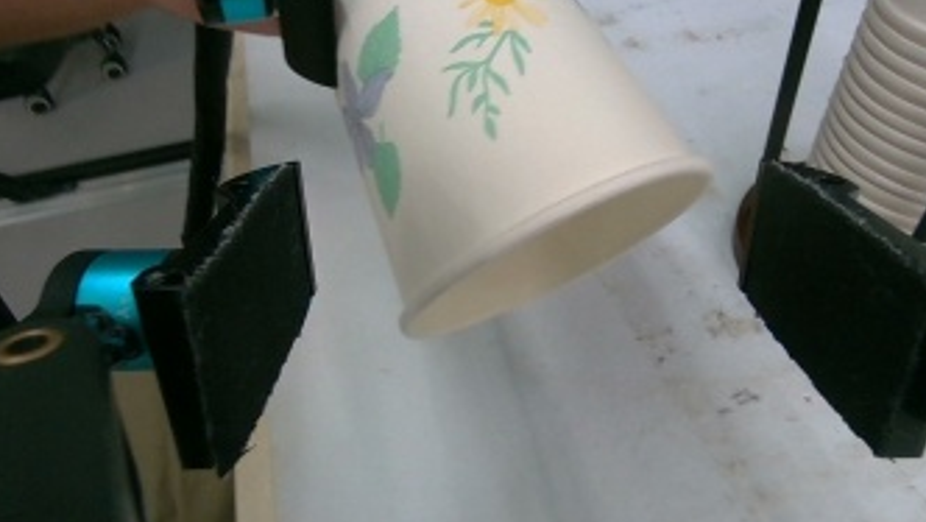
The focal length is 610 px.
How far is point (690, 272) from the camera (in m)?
0.25
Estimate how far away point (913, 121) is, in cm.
17.8
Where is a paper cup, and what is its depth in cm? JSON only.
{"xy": [531, 168], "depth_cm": 9.7}
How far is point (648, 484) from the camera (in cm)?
19.3
